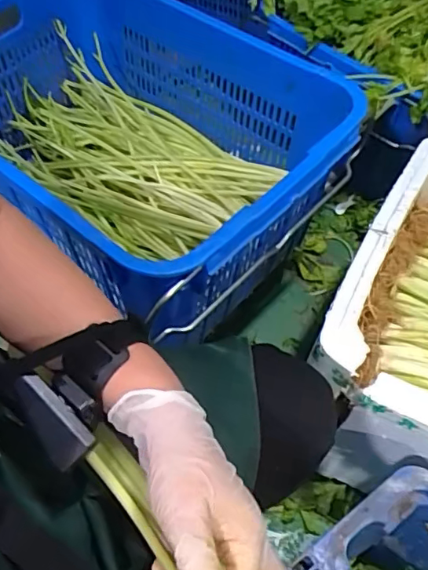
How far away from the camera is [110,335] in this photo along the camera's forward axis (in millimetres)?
352

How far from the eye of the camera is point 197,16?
31.94 inches

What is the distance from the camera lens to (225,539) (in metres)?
0.309

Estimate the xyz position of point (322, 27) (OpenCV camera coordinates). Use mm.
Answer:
(190, -454, 950)

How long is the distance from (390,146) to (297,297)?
0.323 meters

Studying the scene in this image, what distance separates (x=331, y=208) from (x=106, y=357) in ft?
2.851

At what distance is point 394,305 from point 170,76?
1.818 ft

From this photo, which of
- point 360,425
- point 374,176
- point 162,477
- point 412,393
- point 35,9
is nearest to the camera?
point 162,477

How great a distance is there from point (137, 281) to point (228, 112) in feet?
1.490

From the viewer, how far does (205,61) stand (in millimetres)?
865

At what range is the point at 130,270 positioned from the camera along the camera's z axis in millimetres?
556

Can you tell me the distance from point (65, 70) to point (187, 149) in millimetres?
309

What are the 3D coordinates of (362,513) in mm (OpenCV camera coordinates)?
(144, 221, 529)

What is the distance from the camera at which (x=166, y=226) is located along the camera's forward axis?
0.851 m

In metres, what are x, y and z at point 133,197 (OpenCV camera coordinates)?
(-0.130, -0.141, 0.869)

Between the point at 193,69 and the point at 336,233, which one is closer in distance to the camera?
the point at 193,69

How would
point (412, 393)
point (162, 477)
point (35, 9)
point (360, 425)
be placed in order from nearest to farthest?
point (162, 477) < point (412, 393) < point (360, 425) < point (35, 9)

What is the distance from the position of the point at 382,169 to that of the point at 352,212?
0.358 ft

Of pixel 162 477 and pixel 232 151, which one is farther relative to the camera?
pixel 232 151

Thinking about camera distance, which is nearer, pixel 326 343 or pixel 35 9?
pixel 326 343

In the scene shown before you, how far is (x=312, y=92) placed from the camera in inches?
29.61

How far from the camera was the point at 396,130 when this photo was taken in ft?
3.147

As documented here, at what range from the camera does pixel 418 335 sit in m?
0.639
